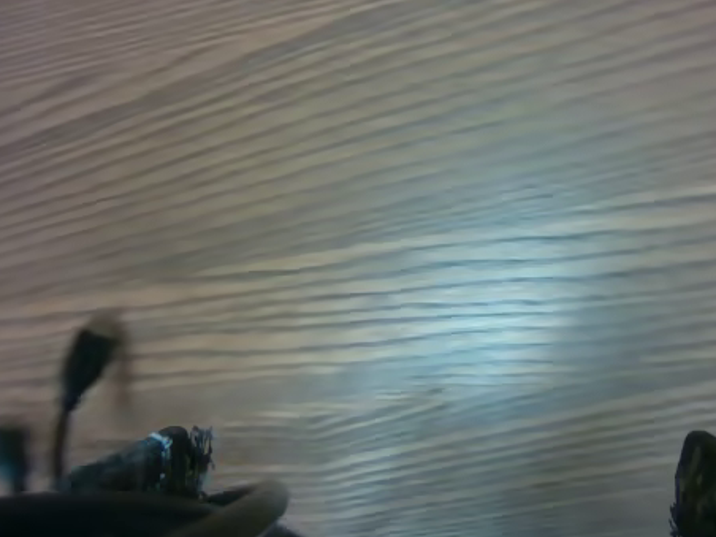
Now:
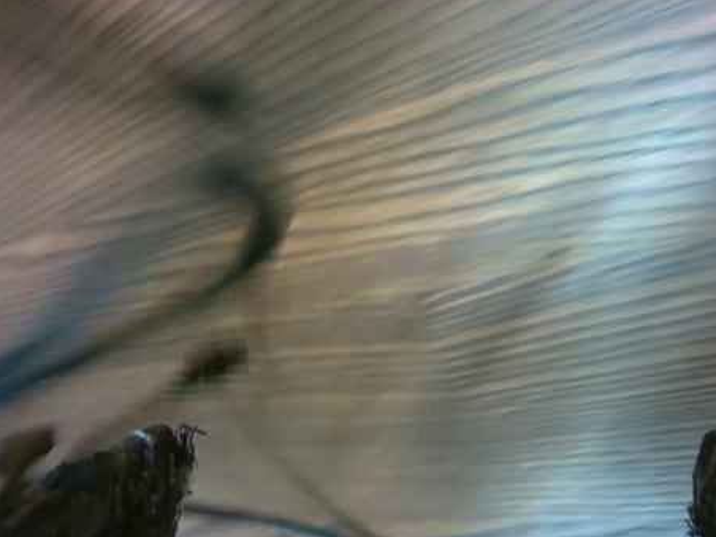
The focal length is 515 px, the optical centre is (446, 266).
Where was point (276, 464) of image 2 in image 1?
out of view
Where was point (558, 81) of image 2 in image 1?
[445, 251]
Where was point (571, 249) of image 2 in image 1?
[448, 388]
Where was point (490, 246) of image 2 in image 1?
[380, 380]
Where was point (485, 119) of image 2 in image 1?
[385, 273]
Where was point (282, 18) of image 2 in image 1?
[213, 161]
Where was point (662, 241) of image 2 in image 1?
[519, 386]
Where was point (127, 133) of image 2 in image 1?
[26, 237]
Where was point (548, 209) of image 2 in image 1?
[431, 353]
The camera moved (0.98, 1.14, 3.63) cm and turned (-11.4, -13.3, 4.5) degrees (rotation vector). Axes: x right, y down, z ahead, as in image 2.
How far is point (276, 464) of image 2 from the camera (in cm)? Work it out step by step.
Same point in image 1: out of view, so can't triangulate
Depth: about 23.1 cm
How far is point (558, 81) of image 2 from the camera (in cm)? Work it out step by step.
Same point in image 1: (445, 251)
Lens distortion: small
Corrected for the turn = (445, 251) rotated by (11.4, 13.3, -4.5) degrees = (563, 139)
Shift in y = 139 - 81 = 58 px
Pixels from centre = 139 - 266 = -127 px
Depth = (focal length * move down - pixels from centre * move ahead) / shift = (515 * 1.14 - (-127) * 3.63) / 58 = (587.1 - (-461.01)) / 58 = 1048.11 / 58 = 18.1 cm
